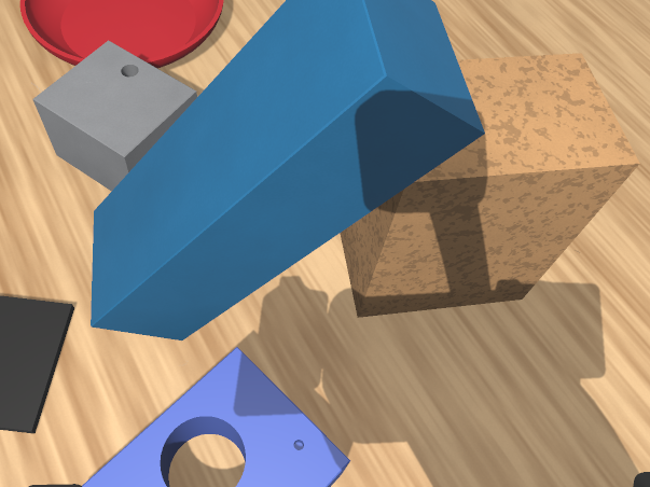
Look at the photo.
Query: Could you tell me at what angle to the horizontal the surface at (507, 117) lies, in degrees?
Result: Roughly 0°
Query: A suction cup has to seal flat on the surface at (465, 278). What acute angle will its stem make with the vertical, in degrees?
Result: Roughly 90°
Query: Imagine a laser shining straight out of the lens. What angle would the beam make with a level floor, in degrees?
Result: Roughly 59°
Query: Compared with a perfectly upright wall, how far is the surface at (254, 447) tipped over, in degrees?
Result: Roughly 90°
